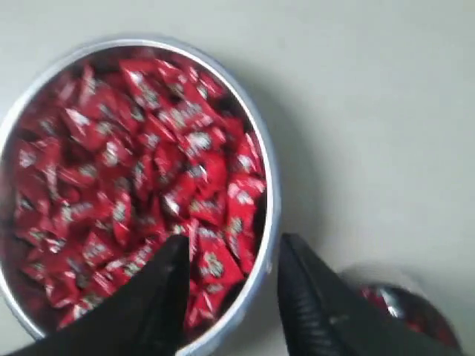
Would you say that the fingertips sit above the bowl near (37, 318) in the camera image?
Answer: yes
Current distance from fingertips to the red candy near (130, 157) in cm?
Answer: 18.0cm
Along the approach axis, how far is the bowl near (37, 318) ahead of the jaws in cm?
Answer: 11.3cm
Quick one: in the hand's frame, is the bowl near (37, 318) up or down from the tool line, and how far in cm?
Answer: 12.9cm down
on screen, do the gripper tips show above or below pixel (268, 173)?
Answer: below
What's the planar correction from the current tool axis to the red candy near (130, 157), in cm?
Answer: 7.7cm left, 2.2cm down
